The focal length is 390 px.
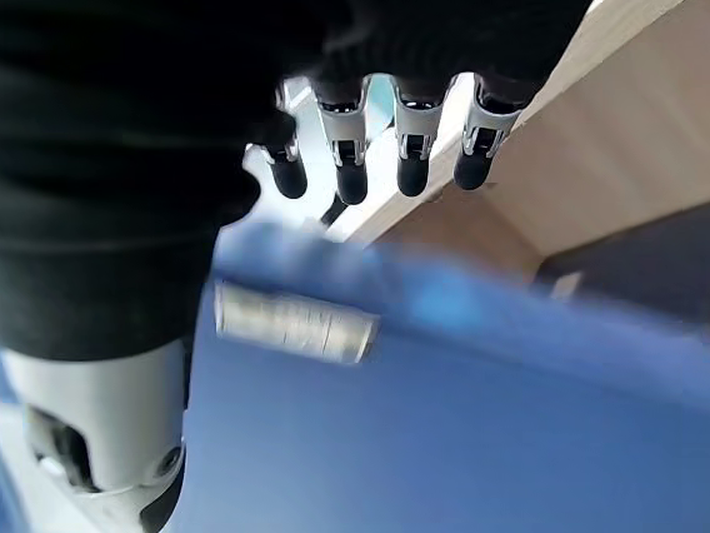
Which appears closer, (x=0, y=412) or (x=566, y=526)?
(x=0, y=412)

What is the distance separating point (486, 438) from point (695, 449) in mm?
72

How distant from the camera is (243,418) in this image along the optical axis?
144 millimetres

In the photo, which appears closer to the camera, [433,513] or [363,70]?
[363,70]

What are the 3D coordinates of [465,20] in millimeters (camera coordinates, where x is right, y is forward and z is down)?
(19, 72, -43)

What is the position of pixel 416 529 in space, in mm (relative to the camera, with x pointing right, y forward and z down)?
(26, 167, 113)

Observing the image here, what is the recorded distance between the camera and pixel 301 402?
0.140m

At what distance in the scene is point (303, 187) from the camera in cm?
16.4

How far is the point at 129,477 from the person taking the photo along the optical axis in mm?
72

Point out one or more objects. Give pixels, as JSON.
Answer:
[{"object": "dark folder", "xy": [643, 263]}]

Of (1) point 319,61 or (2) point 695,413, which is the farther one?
(2) point 695,413

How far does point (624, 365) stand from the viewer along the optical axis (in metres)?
0.125

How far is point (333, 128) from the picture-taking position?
0.137 meters

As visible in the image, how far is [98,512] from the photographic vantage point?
0.075 meters

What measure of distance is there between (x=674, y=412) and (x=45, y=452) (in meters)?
0.174

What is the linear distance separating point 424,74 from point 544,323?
0.080 m

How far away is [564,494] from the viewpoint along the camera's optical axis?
15.5 cm

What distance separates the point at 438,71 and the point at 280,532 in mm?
186
